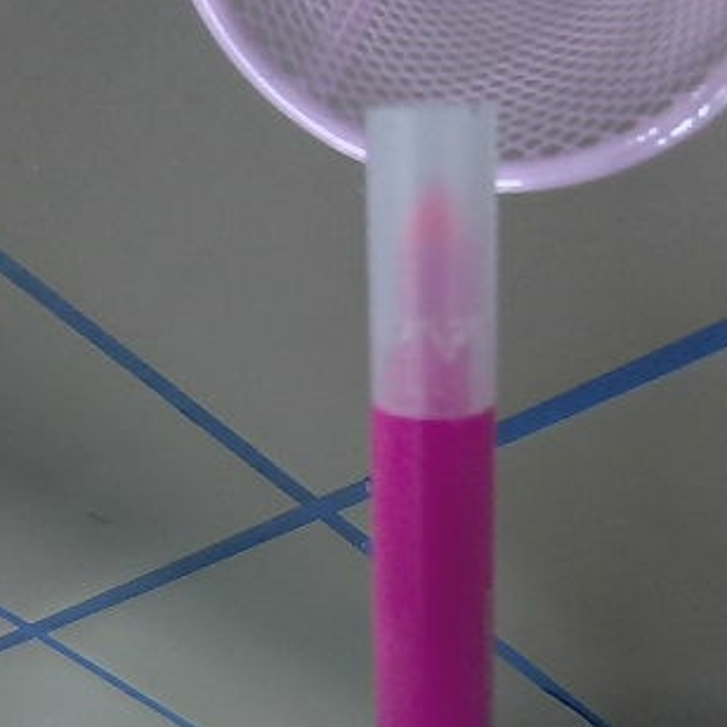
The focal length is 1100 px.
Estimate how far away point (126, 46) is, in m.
0.29
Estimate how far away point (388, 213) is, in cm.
12.5
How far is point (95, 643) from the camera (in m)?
0.59
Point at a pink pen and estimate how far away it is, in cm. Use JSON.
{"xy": [428, 152], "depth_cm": 12.1}
